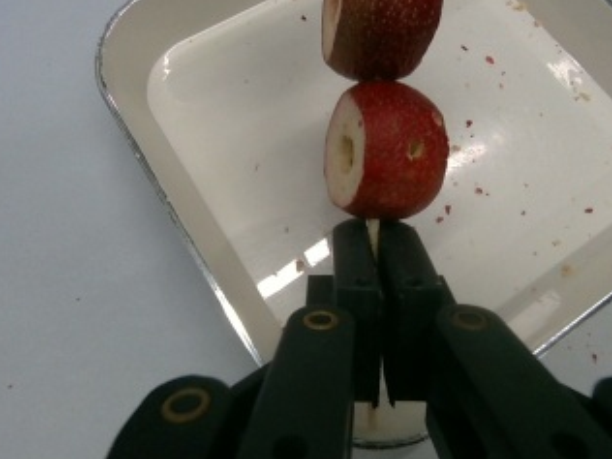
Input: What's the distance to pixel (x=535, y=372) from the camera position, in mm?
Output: Around 55 mm.
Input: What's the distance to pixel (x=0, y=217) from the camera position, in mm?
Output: Around 130 mm.
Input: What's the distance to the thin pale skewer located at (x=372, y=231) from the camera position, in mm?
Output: Around 92 mm.
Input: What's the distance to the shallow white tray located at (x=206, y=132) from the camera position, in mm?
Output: Around 134 mm.
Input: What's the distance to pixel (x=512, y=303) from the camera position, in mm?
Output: Around 117 mm.
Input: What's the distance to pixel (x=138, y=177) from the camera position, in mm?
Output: Around 133 mm.
